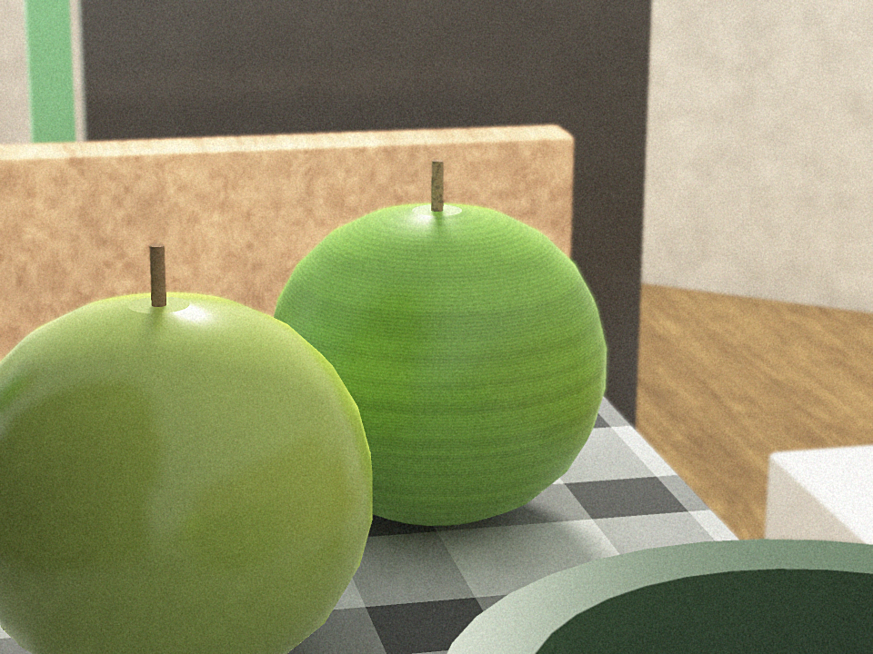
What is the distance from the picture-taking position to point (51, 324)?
332mm

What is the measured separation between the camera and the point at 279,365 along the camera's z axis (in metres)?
0.32

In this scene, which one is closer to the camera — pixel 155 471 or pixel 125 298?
pixel 155 471

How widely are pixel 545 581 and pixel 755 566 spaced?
1.16 inches

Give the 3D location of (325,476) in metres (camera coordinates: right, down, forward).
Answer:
(-0.018, 0.024, 0.319)

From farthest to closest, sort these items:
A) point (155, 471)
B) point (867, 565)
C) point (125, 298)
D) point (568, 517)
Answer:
point (568, 517) → point (125, 298) → point (155, 471) → point (867, 565)

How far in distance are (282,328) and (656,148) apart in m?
3.68

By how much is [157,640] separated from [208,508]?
0.077 ft

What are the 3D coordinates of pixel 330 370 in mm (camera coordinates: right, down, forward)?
(-18, 7, 336)

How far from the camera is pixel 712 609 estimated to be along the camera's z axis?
27.1cm

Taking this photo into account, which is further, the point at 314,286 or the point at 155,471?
the point at 314,286

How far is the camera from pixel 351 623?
14.38 inches

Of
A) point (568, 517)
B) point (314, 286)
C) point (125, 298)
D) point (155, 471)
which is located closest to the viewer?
point (155, 471)

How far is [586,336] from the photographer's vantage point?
0.39m

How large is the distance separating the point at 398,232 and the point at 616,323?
1.52 meters

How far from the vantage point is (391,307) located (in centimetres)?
37.9

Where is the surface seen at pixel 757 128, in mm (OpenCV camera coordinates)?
(619, -384, 3865)

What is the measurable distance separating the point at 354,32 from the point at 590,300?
4.569ft

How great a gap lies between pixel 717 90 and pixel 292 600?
3.64 meters

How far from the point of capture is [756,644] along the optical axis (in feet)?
0.90

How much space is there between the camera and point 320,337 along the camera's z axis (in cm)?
38.4

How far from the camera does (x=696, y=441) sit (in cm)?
314.9

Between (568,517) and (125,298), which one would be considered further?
(568,517)
